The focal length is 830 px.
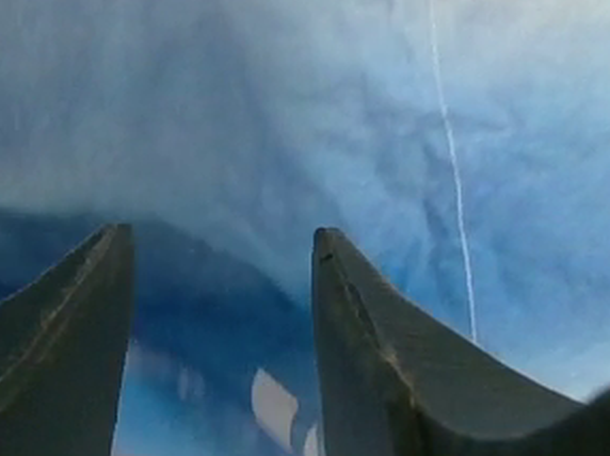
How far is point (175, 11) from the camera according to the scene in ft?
0.624

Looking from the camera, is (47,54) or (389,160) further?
(389,160)

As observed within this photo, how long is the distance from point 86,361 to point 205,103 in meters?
0.107

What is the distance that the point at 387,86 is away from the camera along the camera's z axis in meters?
0.204

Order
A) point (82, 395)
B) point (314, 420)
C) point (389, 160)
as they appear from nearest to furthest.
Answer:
point (82, 395) < point (389, 160) < point (314, 420)

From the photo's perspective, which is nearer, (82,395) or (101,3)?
(82,395)

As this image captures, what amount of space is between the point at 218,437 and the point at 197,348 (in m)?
0.026

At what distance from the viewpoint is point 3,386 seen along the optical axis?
0.078m

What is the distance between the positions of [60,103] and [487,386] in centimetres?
14.4

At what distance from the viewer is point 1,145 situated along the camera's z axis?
0.196 meters

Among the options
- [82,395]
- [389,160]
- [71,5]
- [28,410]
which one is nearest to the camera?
[28,410]

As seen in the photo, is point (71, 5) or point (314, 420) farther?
point (314, 420)

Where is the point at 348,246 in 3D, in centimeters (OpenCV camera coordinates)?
(0.7, 0.3, 13.5)

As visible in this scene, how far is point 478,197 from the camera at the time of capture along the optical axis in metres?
0.220

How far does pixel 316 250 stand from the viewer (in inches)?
5.37

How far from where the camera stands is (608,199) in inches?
8.80

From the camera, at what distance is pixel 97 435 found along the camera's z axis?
0.378 feet

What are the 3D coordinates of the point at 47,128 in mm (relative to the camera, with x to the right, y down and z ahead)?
(-62, -24, 196)

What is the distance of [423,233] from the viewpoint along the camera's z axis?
0.731 ft

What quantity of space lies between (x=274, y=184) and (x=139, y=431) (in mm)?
76

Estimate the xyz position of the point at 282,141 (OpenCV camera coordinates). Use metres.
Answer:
(-0.006, -0.022, 0.207)

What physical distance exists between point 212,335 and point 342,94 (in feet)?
0.243

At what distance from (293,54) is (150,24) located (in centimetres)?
3.5
